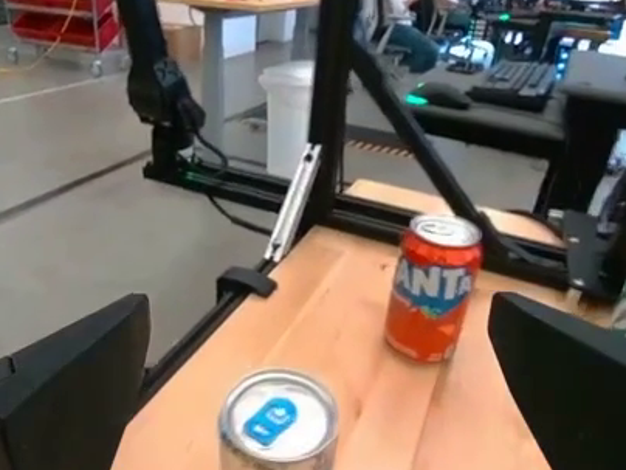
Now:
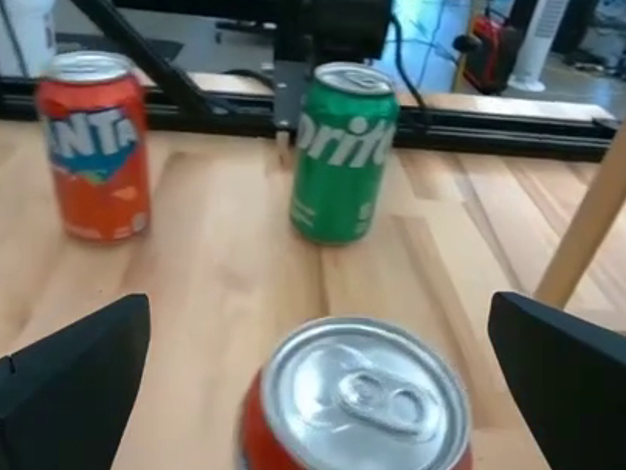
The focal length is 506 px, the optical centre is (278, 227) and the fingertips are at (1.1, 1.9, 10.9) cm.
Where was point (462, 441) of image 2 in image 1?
out of view
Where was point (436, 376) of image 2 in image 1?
out of view
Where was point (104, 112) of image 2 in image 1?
[455, 269]
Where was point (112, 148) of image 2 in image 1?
[451, 294]
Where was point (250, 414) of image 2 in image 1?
out of view
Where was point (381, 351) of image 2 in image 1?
out of view
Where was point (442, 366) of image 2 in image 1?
out of view
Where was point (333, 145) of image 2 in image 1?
out of view
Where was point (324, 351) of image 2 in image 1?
out of view
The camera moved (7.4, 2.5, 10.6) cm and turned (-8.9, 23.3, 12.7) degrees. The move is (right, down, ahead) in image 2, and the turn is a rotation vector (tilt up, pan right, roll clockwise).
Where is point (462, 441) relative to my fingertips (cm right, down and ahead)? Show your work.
In image 1: out of view, so can't triangulate
Depth by eye ≈ 12.4 cm
Right of the camera = (x − centre x) × depth ÷ focal length = (462 − 278) × 12.4 ÷ 506 = 4.5 cm
Down from the camera = (y − centre y) × depth ÷ focal length = (441 − 227) × 12.4 ÷ 506 = 5.2 cm
Offset = (right, down, depth) − fingertips = (4.5, 5.2, 12.4) − (1.1, 1.9, 10.9) = (3.4, 3.3, 1.5) cm
Would closing now pinch that exact spot? no
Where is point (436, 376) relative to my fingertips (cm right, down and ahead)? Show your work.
In image 1: out of view, so can't triangulate
Depth by eye ≈ 13.9 cm
Right of the camera = (x − centre x) × depth ÷ focal length = (436 − 278) × 13.9 ÷ 506 = 4.3 cm
Down from the camera = (y − centre y) × depth ÷ focal length = (376 − 227) × 13.9 ÷ 506 = 4.1 cm
Offset = (right, down, depth) − fingertips = (4.3, 4.1, 13.9) − (1.1, 1.9, 10.9) = (3.2, 2.2, 3.0) cm
Would closing now pinch that exact spot? no
